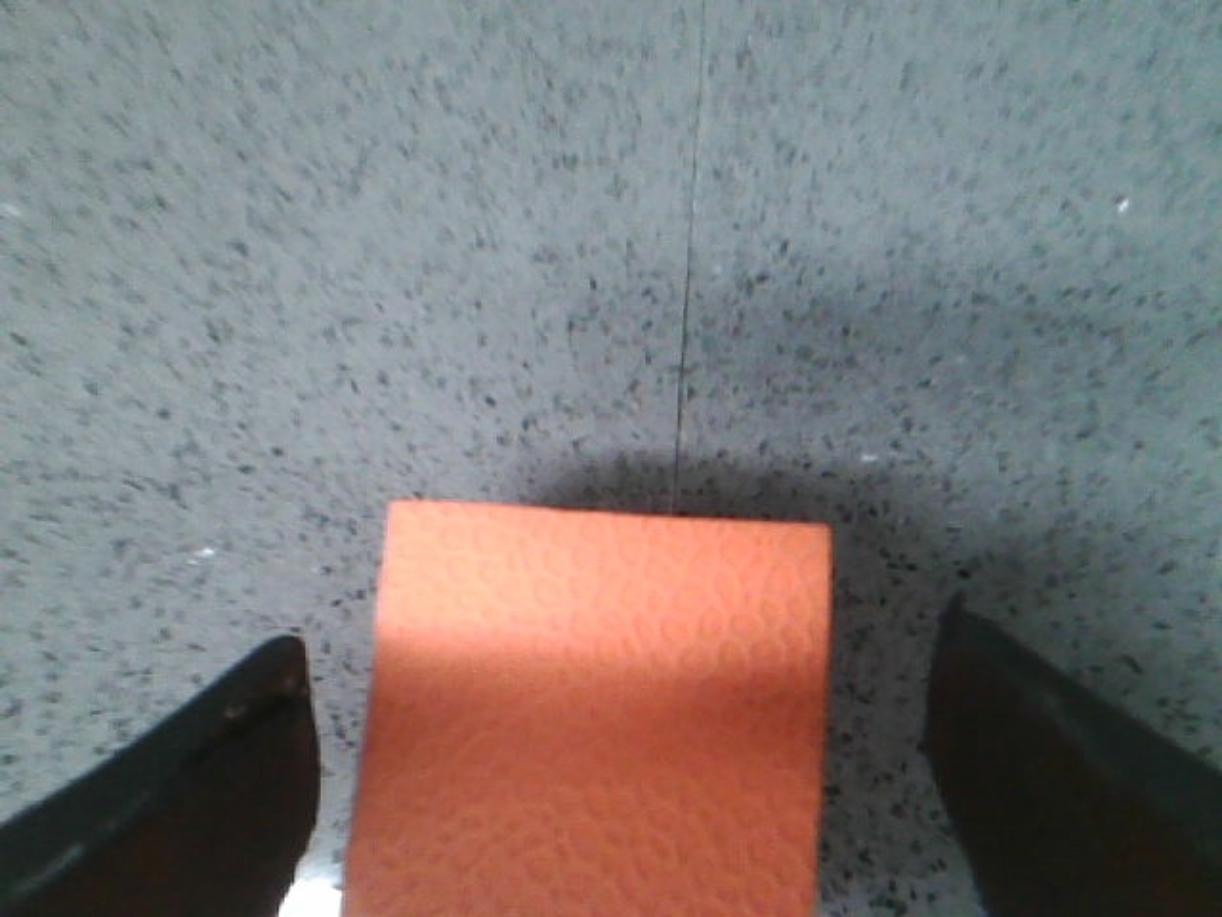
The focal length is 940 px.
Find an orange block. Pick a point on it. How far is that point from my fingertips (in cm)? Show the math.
Where the fingertips would meet: at (628, 694), depth ≈ 11.7 cm
Orange block: at (596, 734), depth ≈ 11.4 cm
Ahead = object depth - fingertip depth = 11.4 - 11.7 = -0.3 cm
Right of the fingertips ≈ -0.4 cm
Down from the fingertips ≈ 0.4 cm
Straight-line distance = √(ahead² + right² + down²) = √((-0.3)² + (-0.4)² + 0.4²) = 0.6 cm
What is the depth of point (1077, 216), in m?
0.201
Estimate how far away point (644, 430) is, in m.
0.193
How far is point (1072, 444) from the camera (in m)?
0.189
